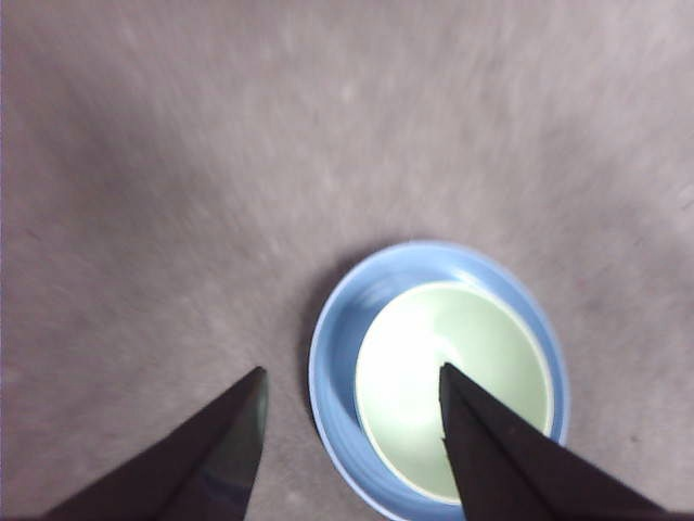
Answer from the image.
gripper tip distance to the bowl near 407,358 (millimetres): 257
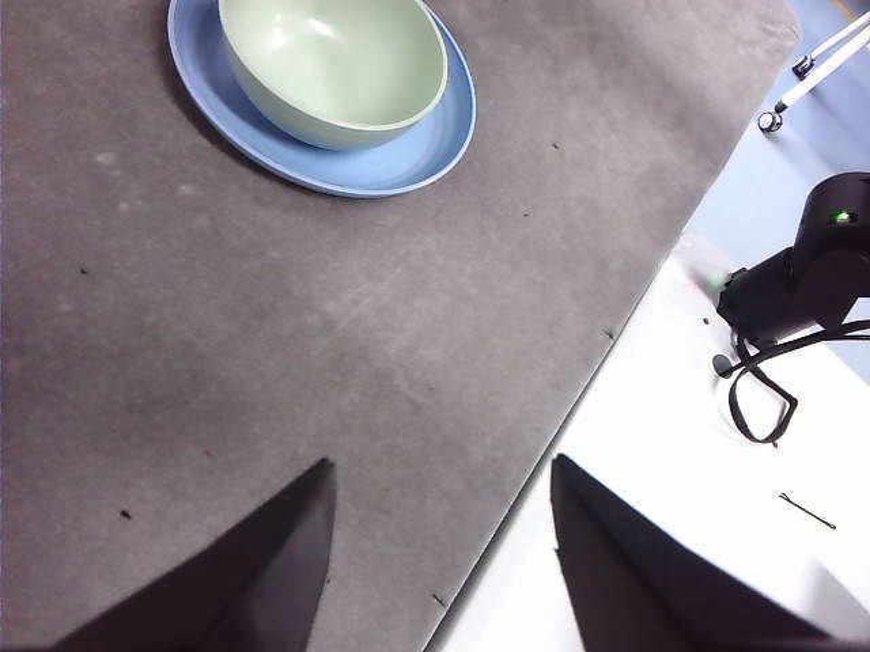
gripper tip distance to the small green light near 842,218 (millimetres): 384
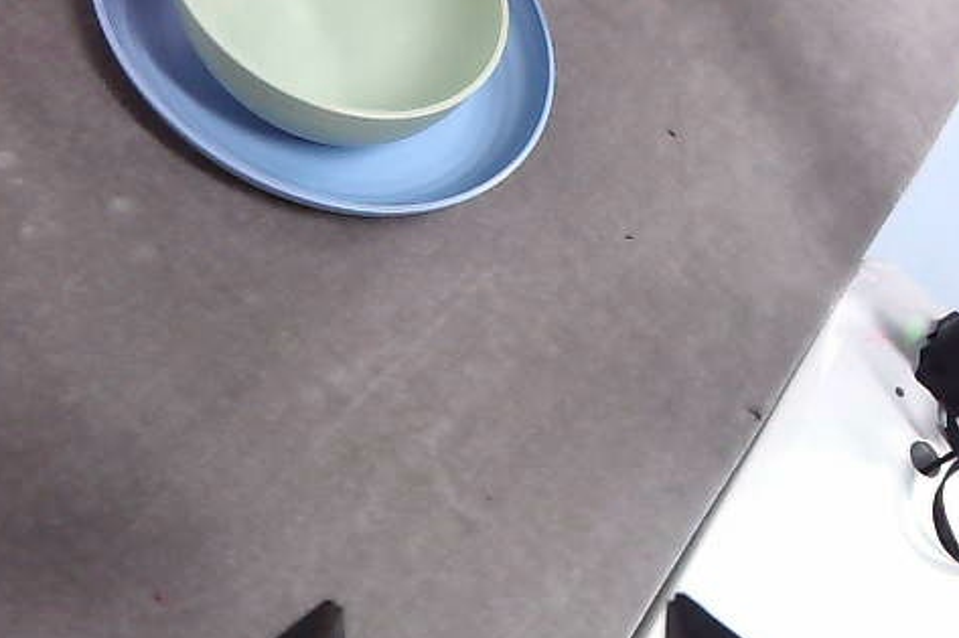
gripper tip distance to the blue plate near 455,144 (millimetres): 339
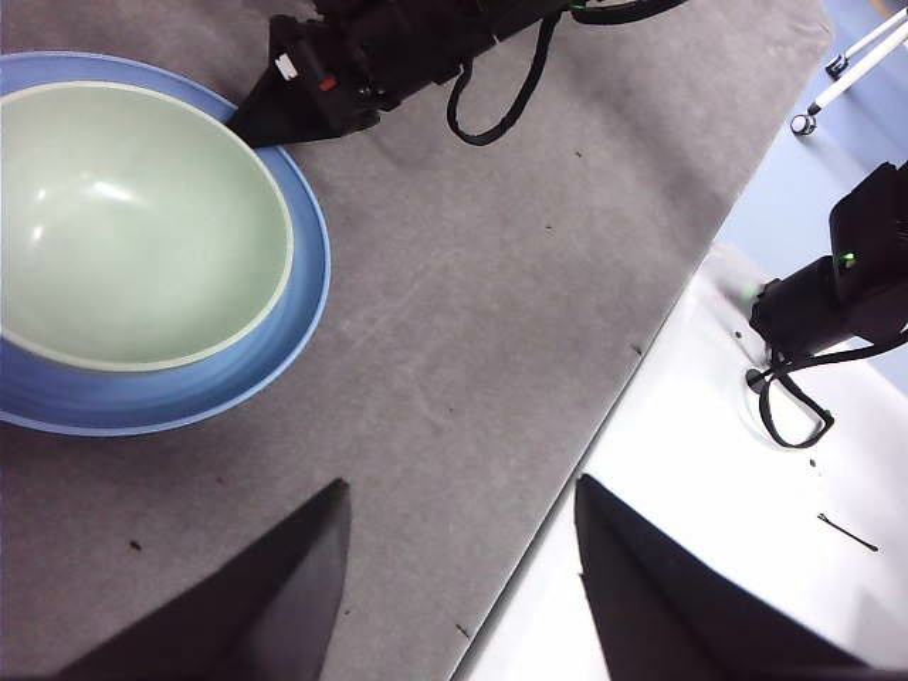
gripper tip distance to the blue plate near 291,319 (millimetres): 211
